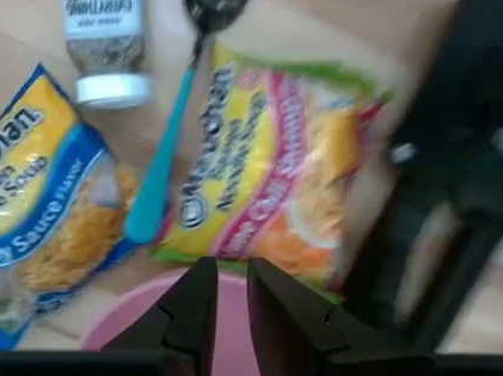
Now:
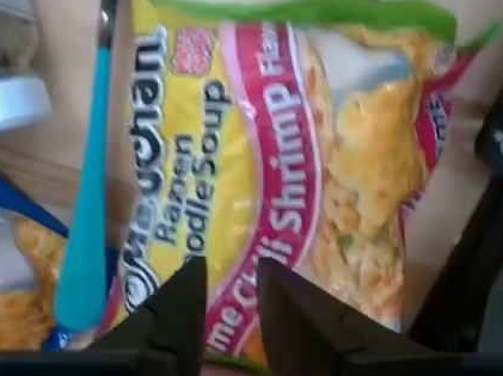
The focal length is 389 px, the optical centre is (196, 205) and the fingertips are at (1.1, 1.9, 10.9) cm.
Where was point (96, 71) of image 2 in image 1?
[182, 83]
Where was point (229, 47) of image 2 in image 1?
[267, 78]
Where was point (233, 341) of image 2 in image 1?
[246, 244]
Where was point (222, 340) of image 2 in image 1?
[240, 242]
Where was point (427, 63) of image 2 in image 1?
[360, 104]
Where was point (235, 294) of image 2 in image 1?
[253, 210]
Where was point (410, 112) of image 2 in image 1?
[351, 124]
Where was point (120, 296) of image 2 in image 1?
[174, 218]
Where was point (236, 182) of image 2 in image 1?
[263, 145]
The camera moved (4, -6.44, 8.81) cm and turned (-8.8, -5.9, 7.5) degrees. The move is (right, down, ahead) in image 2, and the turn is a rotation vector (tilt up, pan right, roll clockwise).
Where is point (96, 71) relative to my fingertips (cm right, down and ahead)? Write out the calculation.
Same point in image 1: (182, 83)
Lens distortion: small
Corrected for the turn = (182, 83) rotated by (8.8, 5.9, -7.5) degrees = (202, 14)
Shift in x = 202 − 96 = 106 px
Pixels from centre = 202 − 196 = 6 px
Depth = (focal length × move right − pixels from centre × move ahead) / shift = (389 × 4 − 6 × 8.81) / 106 = (1556 − 52.86) / 106 = 1503.14 / 106 = 14.2 cm
Right of the camera = (x − centre x) × depth / focal length = (96 − 196) × 14.2 / 389 = -3.7 cm
Down from the camera = (y − centre y) × depth / focal length = (71 − 205) × 14.2 / 389 = -4.9 cm
Offset = (right, down, depth) − fingertips = (-3.7, -4.9, 14.2) − (1.1, 1.9, 10.9) = (-4.8, -6.8, 3.3) cm
Between the fingers? no
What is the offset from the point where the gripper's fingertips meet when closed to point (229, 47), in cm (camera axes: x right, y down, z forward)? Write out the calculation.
Same point in image 1: (267, 78)
Lens distortion: small
Corrected for the turn = (267, 78) rotated by (8.8, 5.9, -7.5) degrees = (293, -8)
Shift in x = 293 − 229 = 64 px
Pixels from centre = 293 − 196 = 97 px
Depth = (focal length × move right − pixels from centre × move ahead) / shift = (389 × 4 − 97 × 8.81) / 64 = (1556 − 854.57) / 64 = 701.43 / 64 = 11.0 cm
Right of the camera = (x − centre x) × depth / focal length = (229 − 196) × 11.0 / 389 = 0.9 cm
Down from the camera = (y − centre y) × depth / focal length = (47 − 205) × 11.0 / 389 = -4.5 cm
Offset = (right, down, depth) − fingertips = (0.9, -4.5, 11.0) − (1.1, 1.9, 10.9) = (-0.2, -6.4, 0.1) cm
Between the fingers? no
